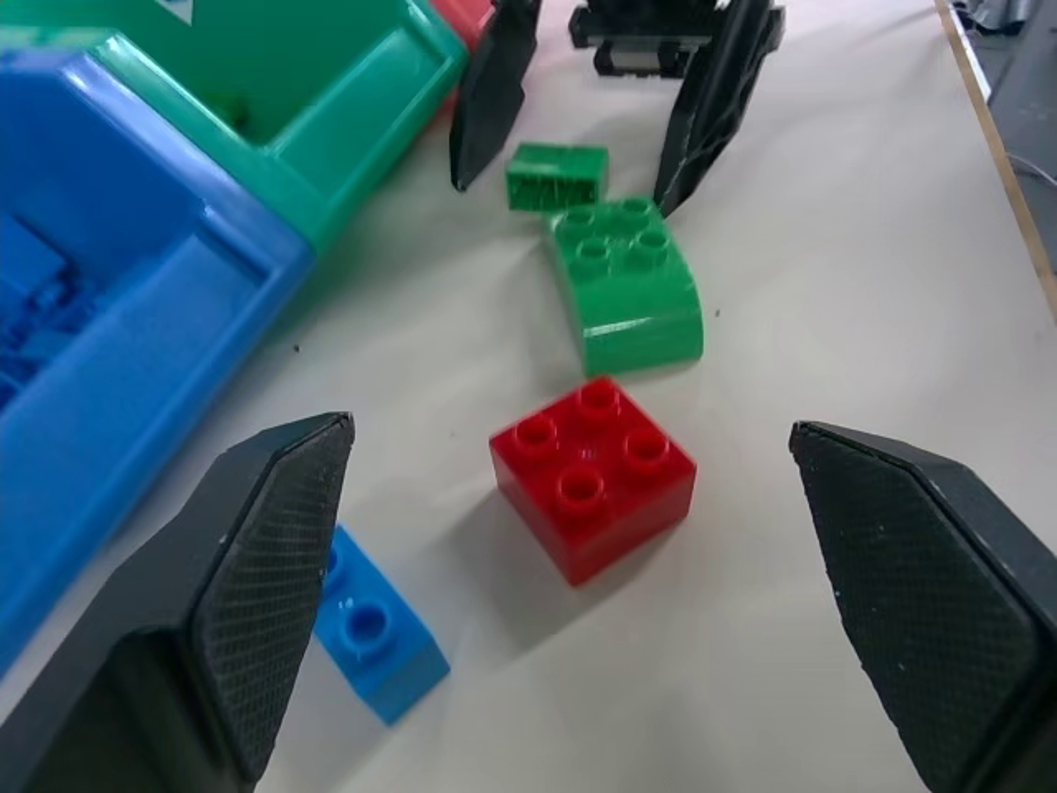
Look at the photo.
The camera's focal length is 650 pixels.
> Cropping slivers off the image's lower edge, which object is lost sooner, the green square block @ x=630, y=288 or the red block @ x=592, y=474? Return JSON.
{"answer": "the red block"}
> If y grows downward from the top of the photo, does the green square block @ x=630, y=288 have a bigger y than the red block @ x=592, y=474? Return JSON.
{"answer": "no"}
